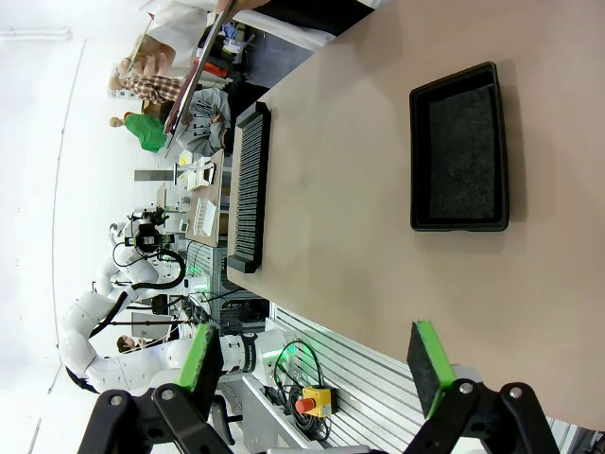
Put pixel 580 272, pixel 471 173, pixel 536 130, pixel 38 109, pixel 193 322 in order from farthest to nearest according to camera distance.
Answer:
pixel 38 109
pixel 193 322
pixel 471 173
pixel 536 130
pixel 580 272

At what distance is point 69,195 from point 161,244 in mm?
4436

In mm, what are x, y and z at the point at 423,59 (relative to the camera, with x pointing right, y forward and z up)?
(173, 432, 256)

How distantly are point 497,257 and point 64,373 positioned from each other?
5630 millimetres

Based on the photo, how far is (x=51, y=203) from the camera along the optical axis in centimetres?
400.5

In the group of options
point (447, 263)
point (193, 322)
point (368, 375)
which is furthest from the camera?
point (193, 322)

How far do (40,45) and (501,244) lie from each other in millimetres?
6330

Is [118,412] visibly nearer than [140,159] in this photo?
Yes

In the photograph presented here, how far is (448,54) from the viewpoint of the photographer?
39.0 cm

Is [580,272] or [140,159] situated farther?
[140,159]

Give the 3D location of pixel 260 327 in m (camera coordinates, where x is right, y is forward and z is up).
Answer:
(-0.330, 2.416, -0.690)

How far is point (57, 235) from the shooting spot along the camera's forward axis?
13.377 ft

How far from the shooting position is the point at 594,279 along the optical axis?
231 mm

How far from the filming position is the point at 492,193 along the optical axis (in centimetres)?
33.3

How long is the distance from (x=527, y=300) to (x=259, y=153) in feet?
2.543

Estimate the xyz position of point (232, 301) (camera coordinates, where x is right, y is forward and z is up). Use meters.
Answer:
(-0.550, 2.476, -0.507)

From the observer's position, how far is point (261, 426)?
1119mm

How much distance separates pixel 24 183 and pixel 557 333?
18.582ft

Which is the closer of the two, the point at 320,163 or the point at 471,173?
the point at 471,173

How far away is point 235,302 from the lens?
2498 millimetres

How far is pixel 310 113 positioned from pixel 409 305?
47.5 centimetres

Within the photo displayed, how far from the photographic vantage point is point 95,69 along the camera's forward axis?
4.170 m

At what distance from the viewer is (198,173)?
237.1cm
